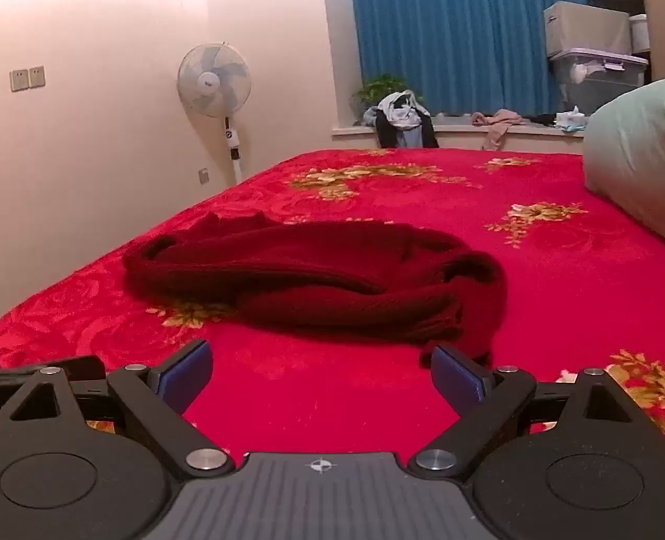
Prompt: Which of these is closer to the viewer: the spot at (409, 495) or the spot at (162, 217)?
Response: The spot at (409, 495).

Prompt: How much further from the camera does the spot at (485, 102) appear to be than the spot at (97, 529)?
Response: Approximately 91.7 inches.

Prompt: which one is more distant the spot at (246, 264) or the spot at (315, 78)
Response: The spot at (315, 78).

